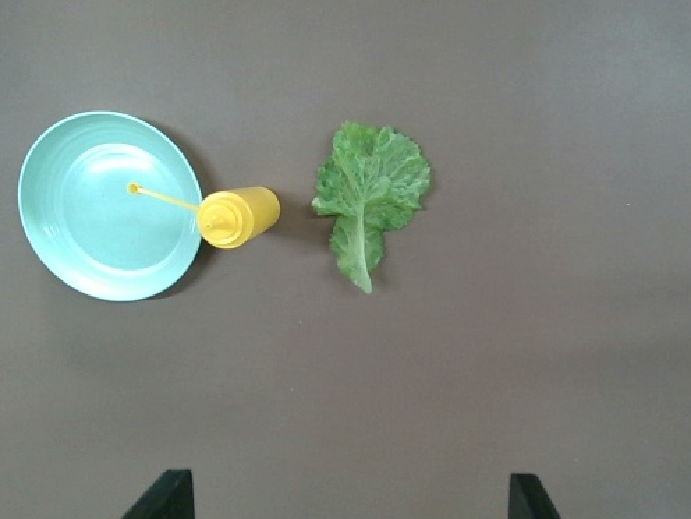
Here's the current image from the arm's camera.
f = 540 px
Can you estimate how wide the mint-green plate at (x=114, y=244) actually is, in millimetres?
Probably around 164 mm.
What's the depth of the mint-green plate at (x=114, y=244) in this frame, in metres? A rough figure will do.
About 0.59 m.
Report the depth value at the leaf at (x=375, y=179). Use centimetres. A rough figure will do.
It's roughly 56 cm from the lens.
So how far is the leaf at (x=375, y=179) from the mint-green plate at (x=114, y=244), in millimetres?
Just about 299 mm.
